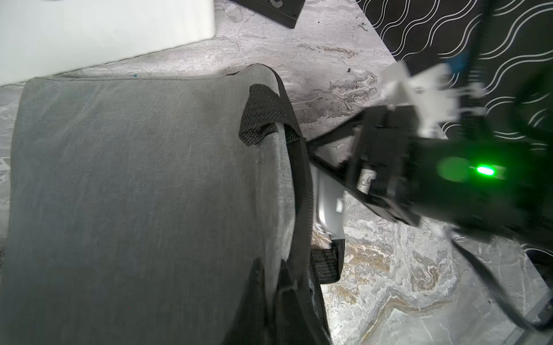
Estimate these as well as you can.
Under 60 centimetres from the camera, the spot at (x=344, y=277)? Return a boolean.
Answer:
True
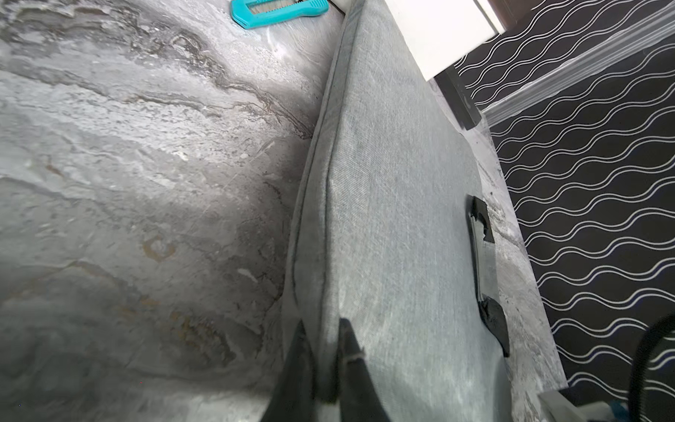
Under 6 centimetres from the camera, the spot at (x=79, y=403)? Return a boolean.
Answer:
False
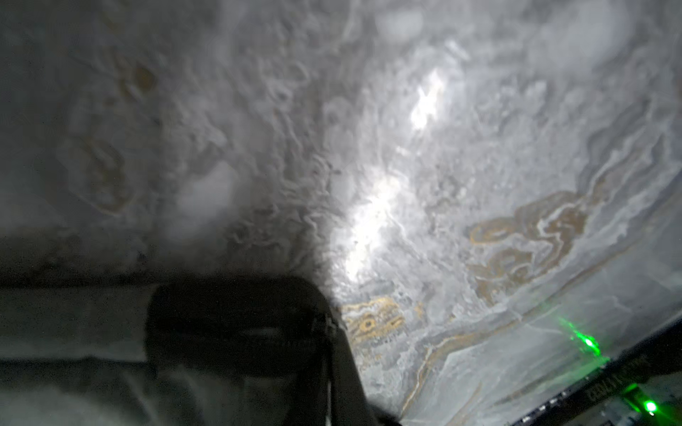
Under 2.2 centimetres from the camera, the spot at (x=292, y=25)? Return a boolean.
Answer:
False
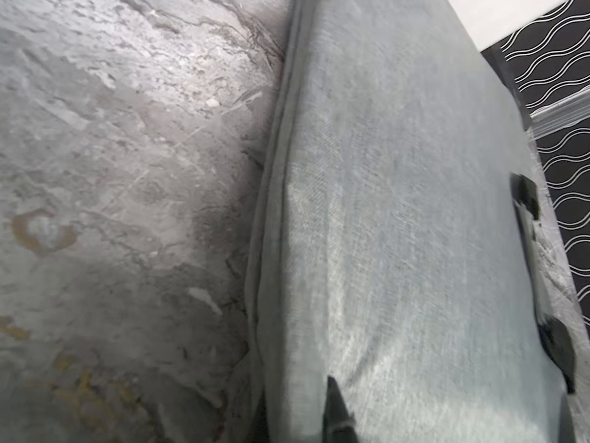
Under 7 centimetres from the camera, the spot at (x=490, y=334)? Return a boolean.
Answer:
False
